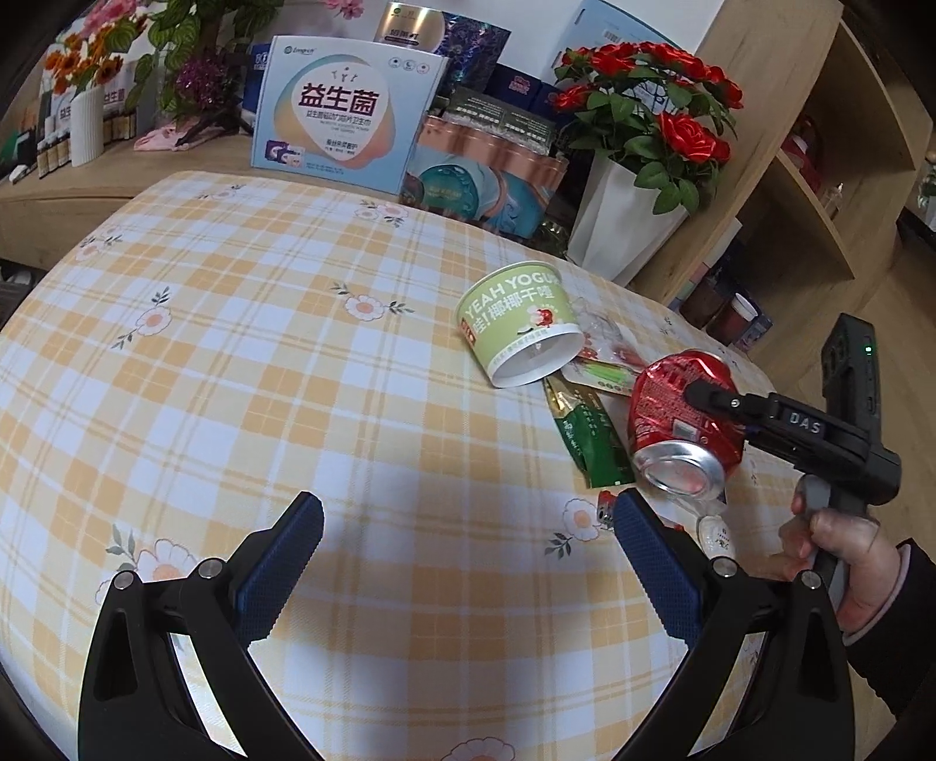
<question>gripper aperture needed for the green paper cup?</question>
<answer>74 millimetres</answer>
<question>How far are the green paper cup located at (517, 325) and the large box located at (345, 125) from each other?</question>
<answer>446 millimetres</answer>
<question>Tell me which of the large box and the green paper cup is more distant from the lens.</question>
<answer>the large box</answer>
